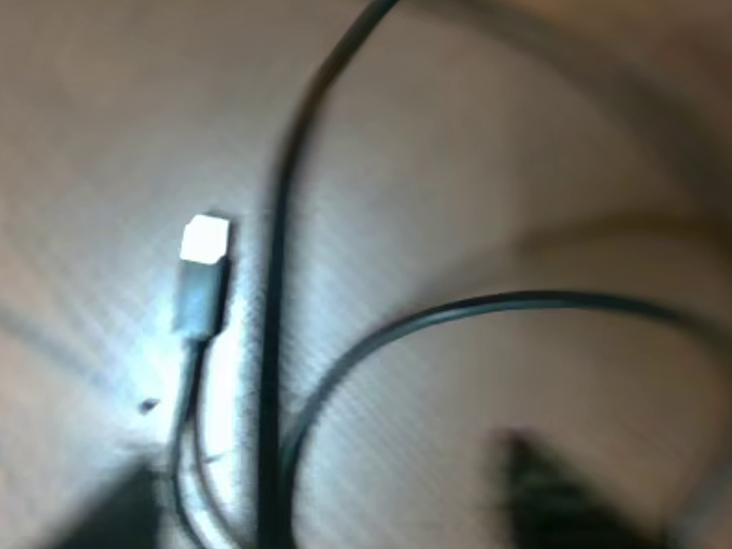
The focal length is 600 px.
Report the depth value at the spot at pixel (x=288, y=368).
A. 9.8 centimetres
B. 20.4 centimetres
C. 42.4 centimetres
B

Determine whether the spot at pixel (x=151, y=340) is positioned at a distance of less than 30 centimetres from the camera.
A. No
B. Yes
B

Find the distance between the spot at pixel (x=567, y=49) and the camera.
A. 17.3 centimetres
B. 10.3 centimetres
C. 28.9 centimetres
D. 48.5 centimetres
A

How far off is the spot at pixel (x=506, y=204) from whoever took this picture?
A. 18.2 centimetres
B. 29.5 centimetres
A

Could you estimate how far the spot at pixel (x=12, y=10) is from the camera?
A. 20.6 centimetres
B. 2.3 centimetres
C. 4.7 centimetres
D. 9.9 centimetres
A

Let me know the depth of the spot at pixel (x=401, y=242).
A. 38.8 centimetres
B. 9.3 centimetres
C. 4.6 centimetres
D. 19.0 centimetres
D

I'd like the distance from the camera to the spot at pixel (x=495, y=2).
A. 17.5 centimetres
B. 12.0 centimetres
A

